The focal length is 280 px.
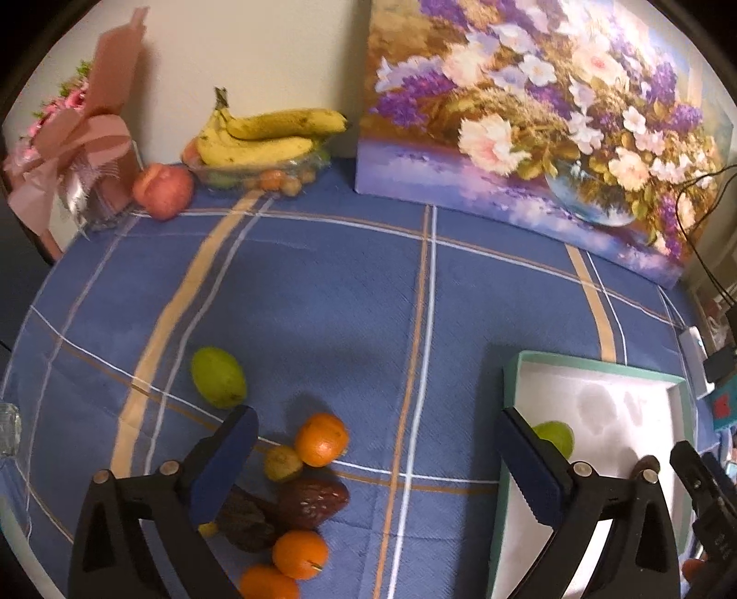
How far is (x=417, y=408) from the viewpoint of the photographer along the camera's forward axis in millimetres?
196

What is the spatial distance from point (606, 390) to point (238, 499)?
12.84 inches

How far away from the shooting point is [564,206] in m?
0.278

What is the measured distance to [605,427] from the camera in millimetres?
185

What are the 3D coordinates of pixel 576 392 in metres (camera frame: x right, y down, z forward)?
(0.186, 0.063, 0.203)

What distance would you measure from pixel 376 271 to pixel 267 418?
0.515ft

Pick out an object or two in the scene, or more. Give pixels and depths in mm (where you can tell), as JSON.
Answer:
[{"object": "blue checked tablecloth", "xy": [323, 286], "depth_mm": 245}, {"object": "pink gift bouquet", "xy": [83, 138]}, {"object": "big flower painting", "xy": [530, 115], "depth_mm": 212}]

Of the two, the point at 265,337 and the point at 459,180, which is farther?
the point at 459,180

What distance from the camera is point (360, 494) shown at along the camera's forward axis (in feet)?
0.536

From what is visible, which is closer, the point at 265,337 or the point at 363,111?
the point at 265,337

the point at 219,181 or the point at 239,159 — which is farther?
the point at 219,181

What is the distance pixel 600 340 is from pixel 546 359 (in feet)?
0.347

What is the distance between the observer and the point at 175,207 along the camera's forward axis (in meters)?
0.284

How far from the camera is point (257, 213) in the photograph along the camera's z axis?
0.297 m

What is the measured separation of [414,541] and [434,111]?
0.387 metres

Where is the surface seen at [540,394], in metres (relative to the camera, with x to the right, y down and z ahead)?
(0.140, 0.059, 0.202)

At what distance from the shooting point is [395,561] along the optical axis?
0.138m

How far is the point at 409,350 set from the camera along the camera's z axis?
0.219 m
